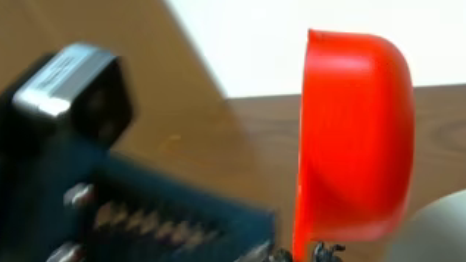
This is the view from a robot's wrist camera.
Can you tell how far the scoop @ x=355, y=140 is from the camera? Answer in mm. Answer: 92 millimeters
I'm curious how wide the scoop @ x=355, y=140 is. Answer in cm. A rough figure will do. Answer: 2 centimeters
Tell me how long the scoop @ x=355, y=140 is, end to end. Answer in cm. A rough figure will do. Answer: 4 centimeters
